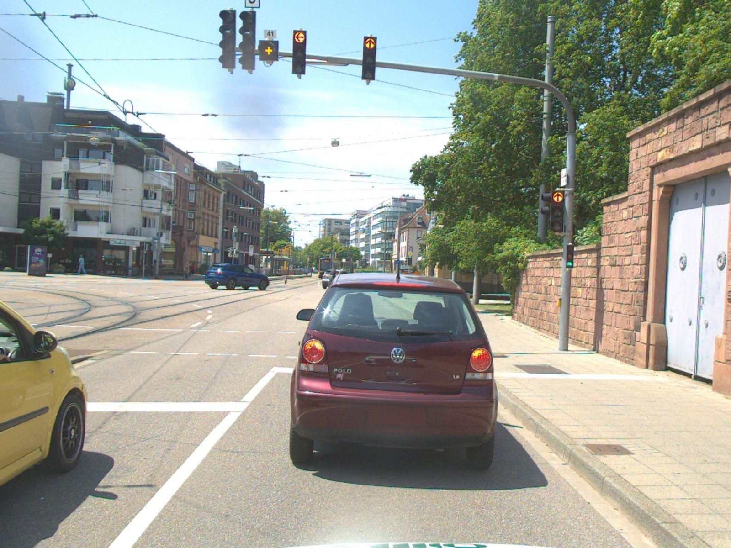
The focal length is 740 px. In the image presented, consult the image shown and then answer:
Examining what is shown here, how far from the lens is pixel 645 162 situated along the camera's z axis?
12484 millimetres

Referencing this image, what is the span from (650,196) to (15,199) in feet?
229

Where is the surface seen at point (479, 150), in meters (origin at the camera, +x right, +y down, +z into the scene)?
(3.73, -3.88, 24.11)

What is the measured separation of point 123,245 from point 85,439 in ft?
224

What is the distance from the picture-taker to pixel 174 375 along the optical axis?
10.3m

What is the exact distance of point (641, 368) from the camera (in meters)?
11.9

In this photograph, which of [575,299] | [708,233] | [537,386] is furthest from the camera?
[575,299]

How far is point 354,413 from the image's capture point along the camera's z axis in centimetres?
527

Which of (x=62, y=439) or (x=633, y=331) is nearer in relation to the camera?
(x=62, y=439)

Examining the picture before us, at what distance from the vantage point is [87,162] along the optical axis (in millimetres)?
69191

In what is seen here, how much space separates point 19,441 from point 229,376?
5.55 meters

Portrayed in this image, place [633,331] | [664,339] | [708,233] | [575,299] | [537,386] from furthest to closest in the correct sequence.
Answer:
1. [575,299]
2. [633,331]
3. [664,339]
4. [708,233]
5. [537,386]

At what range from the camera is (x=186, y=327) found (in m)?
18.0

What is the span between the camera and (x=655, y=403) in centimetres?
831

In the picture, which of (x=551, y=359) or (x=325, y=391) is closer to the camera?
(x=325, y=391)

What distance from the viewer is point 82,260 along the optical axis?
6916cm

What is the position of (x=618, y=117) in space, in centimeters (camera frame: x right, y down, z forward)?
(726, -429, 2092)

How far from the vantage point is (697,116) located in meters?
10.5

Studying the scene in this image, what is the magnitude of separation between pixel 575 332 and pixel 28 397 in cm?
1366

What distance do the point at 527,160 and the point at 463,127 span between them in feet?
9.18

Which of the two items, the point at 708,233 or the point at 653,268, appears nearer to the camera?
the point at 708,233

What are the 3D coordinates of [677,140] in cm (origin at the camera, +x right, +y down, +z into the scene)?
(481, -197, 1123)

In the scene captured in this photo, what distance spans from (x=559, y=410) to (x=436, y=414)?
2.99m
